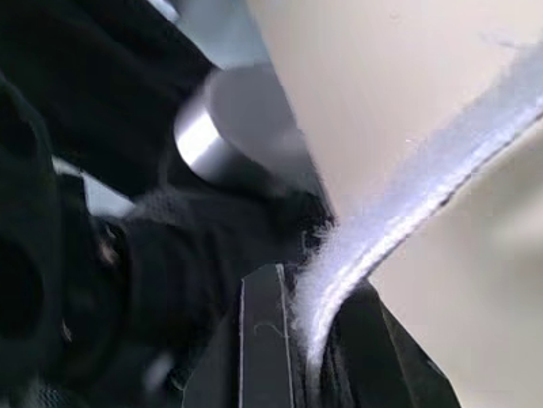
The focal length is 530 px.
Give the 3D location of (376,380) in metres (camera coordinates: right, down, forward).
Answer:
(0.013, 0.022, 0.065)

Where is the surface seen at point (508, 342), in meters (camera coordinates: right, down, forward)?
(0.042, 0.025, 0.094)

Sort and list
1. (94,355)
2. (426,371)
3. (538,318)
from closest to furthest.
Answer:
(426,371)
(538,318)
(94,355)

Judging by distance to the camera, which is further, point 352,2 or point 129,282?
point 129,282

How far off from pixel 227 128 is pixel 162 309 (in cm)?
13.4

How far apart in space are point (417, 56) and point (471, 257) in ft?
0.17

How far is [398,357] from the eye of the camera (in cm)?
7.0

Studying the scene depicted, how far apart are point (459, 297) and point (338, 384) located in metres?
0.04

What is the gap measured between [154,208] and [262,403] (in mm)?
220

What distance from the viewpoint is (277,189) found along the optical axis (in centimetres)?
31.0

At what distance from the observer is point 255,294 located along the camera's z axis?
0.08m

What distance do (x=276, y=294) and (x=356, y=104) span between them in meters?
0.07

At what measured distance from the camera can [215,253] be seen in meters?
0.24

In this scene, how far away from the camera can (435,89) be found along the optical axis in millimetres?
119

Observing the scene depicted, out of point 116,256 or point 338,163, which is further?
point 116,256

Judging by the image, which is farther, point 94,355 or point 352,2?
point 94,355

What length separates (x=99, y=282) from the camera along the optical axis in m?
0.19

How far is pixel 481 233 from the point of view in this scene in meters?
0.10

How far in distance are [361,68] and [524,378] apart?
81 mm

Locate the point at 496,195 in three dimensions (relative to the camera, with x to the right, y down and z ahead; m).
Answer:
(0.042, -0.002, 0.101)

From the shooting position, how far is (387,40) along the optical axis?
133mm

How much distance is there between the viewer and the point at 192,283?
223 mm

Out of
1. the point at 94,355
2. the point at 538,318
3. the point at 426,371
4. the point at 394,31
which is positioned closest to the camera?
the point at 426,371
